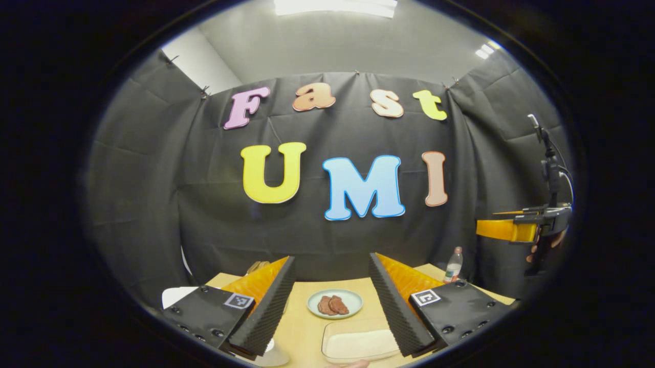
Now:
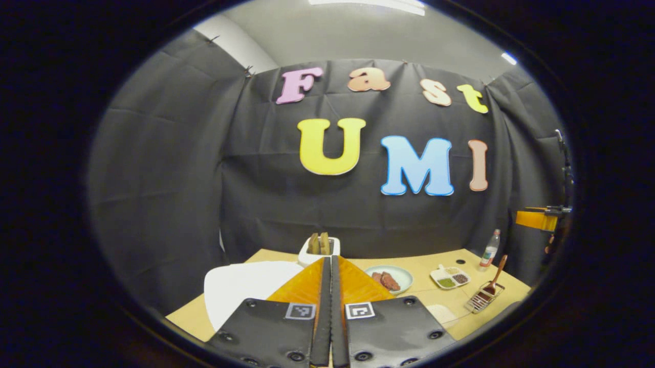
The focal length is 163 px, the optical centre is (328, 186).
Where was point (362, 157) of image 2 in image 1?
[304, 183]
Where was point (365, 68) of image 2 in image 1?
[313, 84]
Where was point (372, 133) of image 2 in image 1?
[315, 155]
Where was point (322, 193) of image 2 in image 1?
[266, 221]
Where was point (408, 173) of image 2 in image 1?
[352, 196]
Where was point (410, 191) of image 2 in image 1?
[355, 215]
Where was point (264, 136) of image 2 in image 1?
[212, 164]
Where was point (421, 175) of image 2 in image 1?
[367, 197]
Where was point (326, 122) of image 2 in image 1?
[267, 149]
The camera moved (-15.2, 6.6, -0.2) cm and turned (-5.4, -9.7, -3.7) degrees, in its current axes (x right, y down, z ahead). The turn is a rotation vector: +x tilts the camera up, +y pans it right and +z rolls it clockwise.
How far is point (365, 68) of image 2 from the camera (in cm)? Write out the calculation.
In image 1: (313, 84)
Lens distortion: too large to triangulate
Depth by eye: about 77.5 cm
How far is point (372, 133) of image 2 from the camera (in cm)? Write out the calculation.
In image 1: (315, 155)
Lens distortion: too large to triangulate
Depth by eye: about 76.0 cm
